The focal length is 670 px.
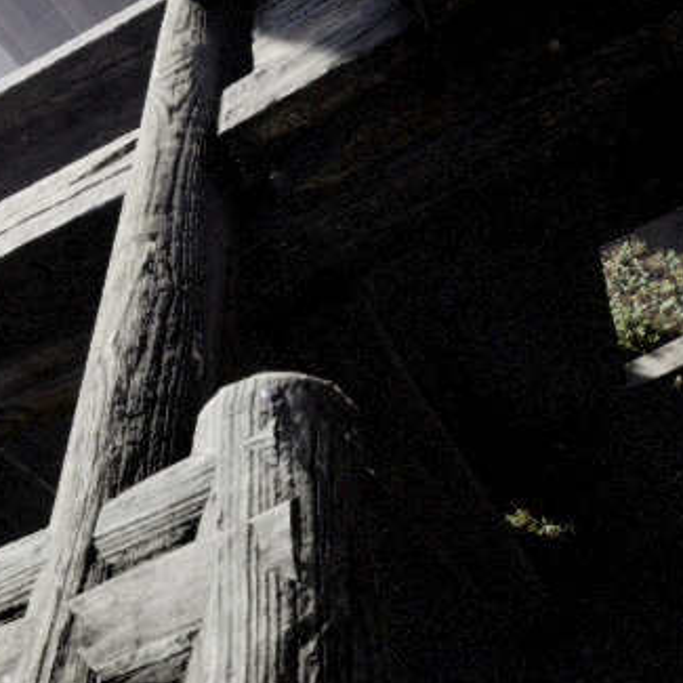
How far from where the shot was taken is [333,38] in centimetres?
284

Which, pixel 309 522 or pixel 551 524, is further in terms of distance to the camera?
pixel 551 524

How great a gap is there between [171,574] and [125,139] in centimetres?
252

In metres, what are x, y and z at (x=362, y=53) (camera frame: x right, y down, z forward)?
(0.11, -1.00, 2.62)

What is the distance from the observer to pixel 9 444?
24.7 ft

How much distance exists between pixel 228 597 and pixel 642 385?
24.8 feet

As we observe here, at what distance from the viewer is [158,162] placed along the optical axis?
2.86m

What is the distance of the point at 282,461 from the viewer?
138 cm

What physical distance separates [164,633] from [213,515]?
23cm

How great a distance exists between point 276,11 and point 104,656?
139 inches

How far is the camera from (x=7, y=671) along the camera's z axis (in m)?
1.34

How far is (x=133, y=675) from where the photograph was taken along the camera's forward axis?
3.99ft

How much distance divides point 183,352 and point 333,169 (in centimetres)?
119

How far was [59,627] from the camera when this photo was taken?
52.6 inches

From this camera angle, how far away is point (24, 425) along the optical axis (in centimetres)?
367

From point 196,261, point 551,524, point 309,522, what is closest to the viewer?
point 309,522

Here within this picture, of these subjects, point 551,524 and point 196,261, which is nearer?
point 196,261

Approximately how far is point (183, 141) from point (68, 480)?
5.66 ft

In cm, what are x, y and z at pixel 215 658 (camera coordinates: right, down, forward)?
(-20, 53, 109)

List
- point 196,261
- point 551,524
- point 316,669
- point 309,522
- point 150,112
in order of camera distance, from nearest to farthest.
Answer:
1. point 316,669
2. point 309,522
3. point 196,261
4. point 150,112
5. point 551,524

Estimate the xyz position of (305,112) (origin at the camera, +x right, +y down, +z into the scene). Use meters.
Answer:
(-0.10, -0.82, 2.74)

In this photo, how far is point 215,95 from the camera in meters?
3.49
